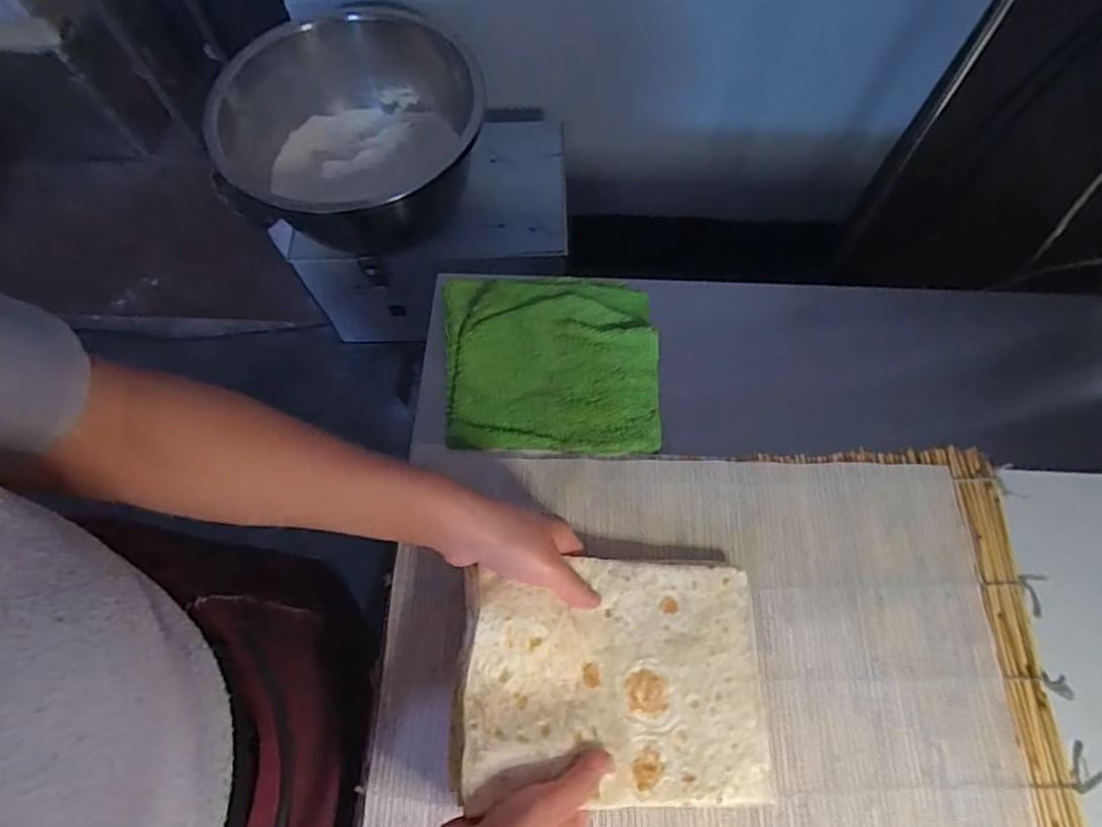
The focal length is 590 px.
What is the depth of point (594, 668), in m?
0.419
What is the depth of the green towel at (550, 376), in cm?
58.6
